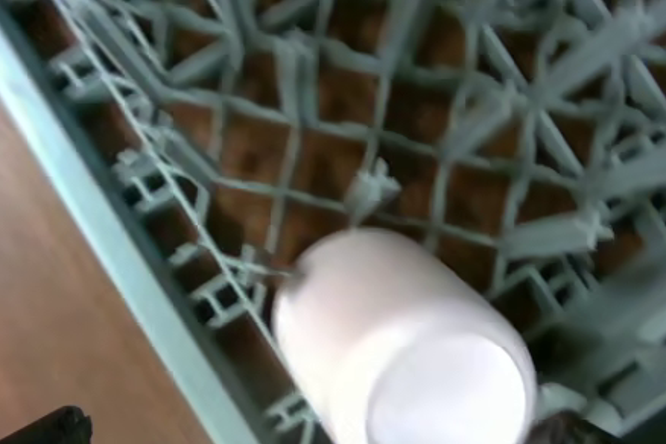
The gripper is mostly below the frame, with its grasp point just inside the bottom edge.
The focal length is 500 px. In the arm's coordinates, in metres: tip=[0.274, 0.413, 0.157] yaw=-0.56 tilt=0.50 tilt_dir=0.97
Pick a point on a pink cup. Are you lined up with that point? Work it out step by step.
Pink cup: pixel (403, 379)
Spot straight below the gripper: (308, 344)
Error right in the picture ≈ 0.025 m
Error up in the picture ≈ 0.004 m
Picture right, in the arm's axes = (cos(yaw), sin(yaw)) = (cos(-0.56), sin(-0.56)) = (0.847, -0.531)
Picture up, in the arm's axes = (-sin(yaw), cos(yaw)) = (0.531, 0.847)
Move = error right × picture right + error up × picture up = 0.025 × (0.847, -0.531) + 0.004 × (0.531, 0.847) = (0.023, -0.010) m
Target = tip + move = (0.274, 0.413) + (0.023, -0.010) = (0.297, 0.403) m
Distance to move = √(0.023² + (-0.010)²) = 0.025 m
Lined up (within 0.02 m)? 0.025 ≥ 0.02, so no
